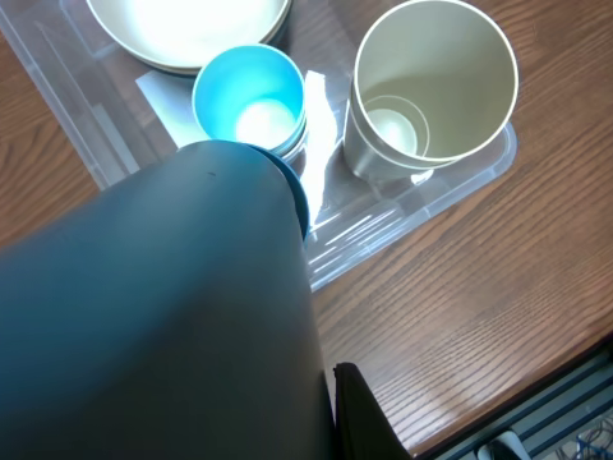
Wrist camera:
Depth estimate for point [603, 141], please. (in m) Digits only.
=> 0.426
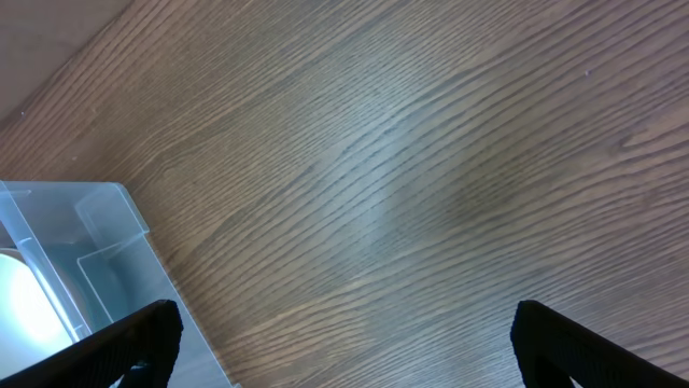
Depth estimate for point [55, 343], please. (in m) Digits only.
=> 0.402
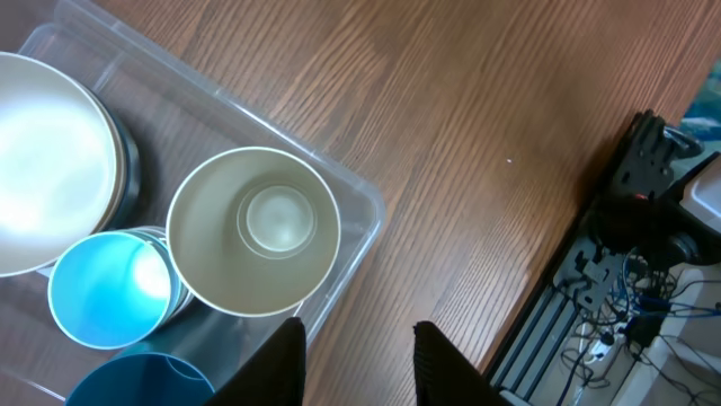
Depth estimate for point [441, 134], please. (in m) Digits only.
=> 0.423
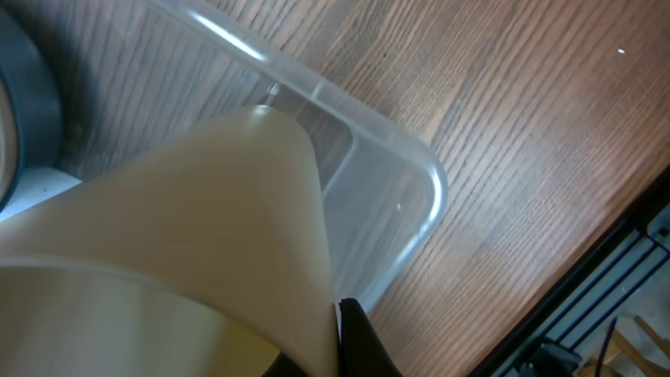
Depth estimate for point [505, 20], please. (in m) Digits only.
=> 0.245
